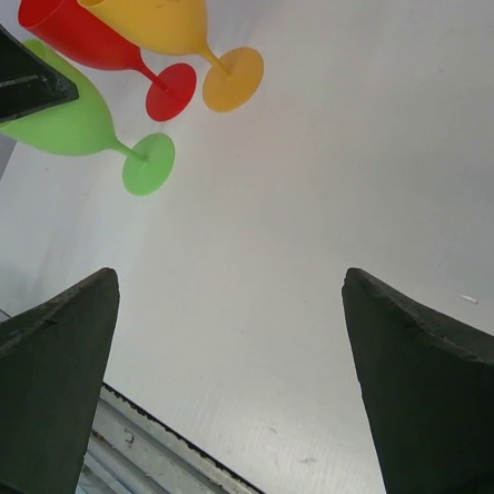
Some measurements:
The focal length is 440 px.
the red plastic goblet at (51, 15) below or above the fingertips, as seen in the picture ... Above.
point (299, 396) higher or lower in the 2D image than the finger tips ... Lower.
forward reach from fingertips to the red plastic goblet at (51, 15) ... 10.8 in.
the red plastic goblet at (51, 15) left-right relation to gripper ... Left.
